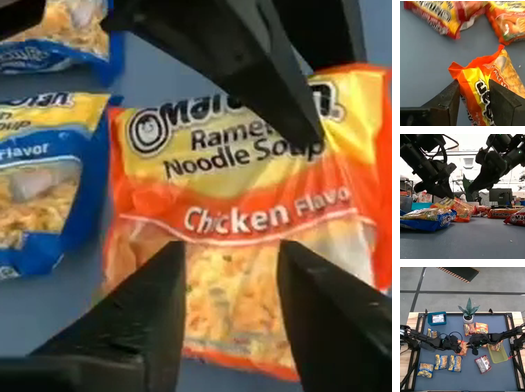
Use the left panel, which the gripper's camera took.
1. Please report the distance between the lens and the orange pkt at 242,218. (Unit: inches) Roughly is fine. Spell it out.
Six inches.
2. Estimate the camera's range to pixel 33,340. (Unit: inches) Roughly is fine. Spell it out.
Eight inches.
3. From the camera's viewpoint, is pixel 380,100 closer in than pixel 267,50? (yes/no)
No.
4. I need to know: is pixel 272,35 over 3 inches from the camera? (yes/no)
Yes.
5. Of pixel 15,23 and pixel 319,223, which one is farther from the camera?
Pixel 319,223.
6. what is distance of pixel 362,340 to the camera
(Unit: inches) Roughly is fine. Spell it out.
Three inches.
